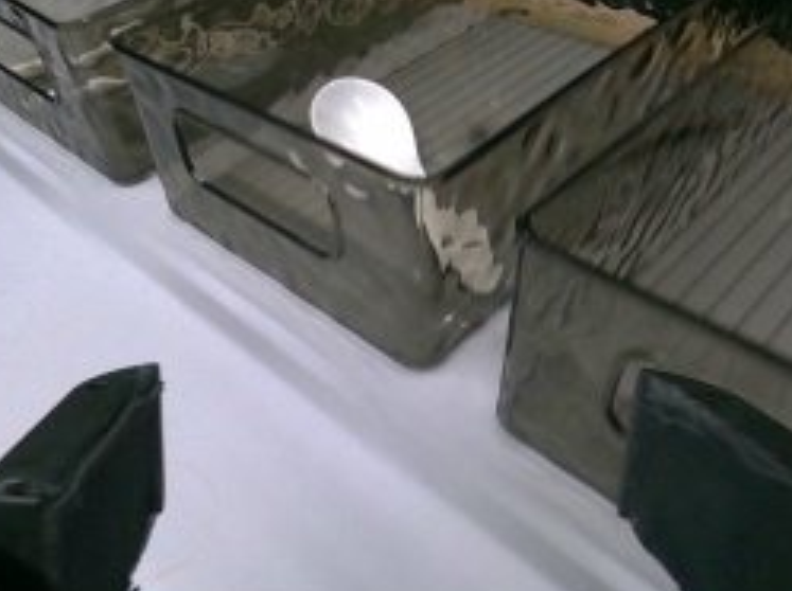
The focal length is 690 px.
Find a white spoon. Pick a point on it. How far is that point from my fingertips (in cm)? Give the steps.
Where the fingertips would meet: pixel (378, 408), depth ≈ 11.2 cm
White spoon: pixel (361, 119), depth ≈ 30.3 cm
Forward = object depth − fingertip depth = 30.3 − 11.2 = 19.1 cm
Right of the fingertips ≈ 0.8 cm
Down from the fingertips ≈ -11.3 cm
Distance = √(forward² + right² + down²) = √(19.1² + 0.8² + (-11.3)²) = 22.2 cm
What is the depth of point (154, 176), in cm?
32.0
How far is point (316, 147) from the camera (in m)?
0.192
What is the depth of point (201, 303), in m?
0.262
